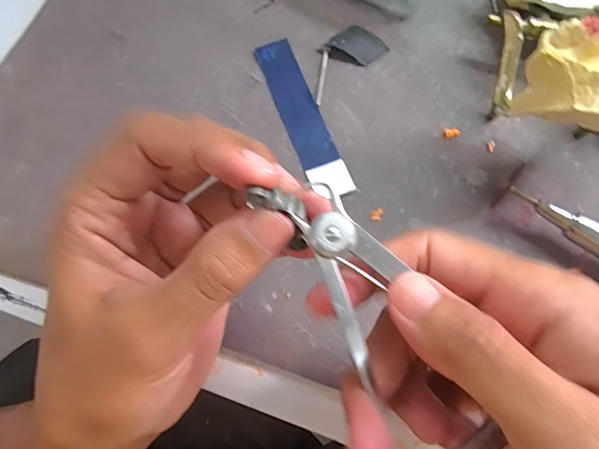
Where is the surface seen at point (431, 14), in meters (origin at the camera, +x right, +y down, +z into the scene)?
(0.080, -0.129, 0.259)

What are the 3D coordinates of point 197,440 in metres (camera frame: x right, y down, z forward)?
(-0.100, 0.211, 0.412)

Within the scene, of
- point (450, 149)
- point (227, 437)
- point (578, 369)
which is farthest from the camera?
point (227, 437)

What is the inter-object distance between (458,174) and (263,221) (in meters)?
0.139

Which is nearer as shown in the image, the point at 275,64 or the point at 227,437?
the point at 275,64

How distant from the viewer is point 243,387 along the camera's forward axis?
0.637 feet

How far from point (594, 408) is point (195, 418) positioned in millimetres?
386

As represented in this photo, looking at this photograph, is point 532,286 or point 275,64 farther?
point 275,64

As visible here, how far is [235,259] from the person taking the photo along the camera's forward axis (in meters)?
0.127

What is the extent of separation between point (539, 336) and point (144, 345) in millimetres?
112

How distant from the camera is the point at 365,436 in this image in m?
0.118

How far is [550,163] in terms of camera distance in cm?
22.6

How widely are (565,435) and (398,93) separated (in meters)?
0.189

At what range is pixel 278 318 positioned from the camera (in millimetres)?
200

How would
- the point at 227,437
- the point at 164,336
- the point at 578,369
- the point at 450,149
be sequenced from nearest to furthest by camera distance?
the point at 578,369 < the point at 164,336 < the point at 450,149 < the point at 227,437

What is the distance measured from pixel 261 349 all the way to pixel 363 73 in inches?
6.41

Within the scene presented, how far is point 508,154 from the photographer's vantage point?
228mm

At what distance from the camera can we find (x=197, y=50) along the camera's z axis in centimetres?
24.6

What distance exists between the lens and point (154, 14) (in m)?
0.253

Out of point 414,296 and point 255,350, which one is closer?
point 414,296

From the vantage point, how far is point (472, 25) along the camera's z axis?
0.839 ft

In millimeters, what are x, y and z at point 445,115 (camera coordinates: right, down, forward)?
(81, -61, 236)

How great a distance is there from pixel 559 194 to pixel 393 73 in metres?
0.111
